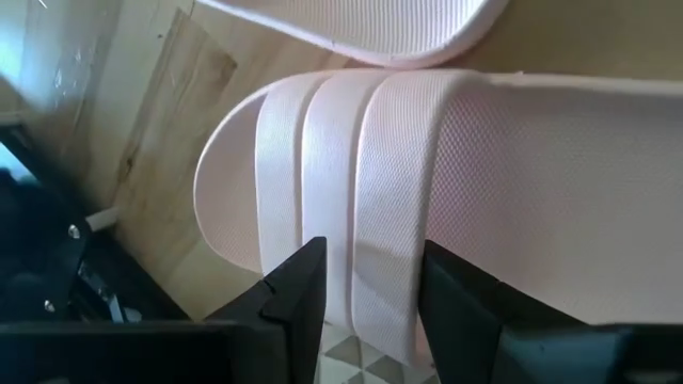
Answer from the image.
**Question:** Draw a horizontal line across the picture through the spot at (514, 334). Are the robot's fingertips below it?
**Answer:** no

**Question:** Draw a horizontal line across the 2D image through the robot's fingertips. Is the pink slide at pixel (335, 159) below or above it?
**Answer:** above

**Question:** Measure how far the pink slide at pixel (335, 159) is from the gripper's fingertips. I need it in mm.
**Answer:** 33 mm

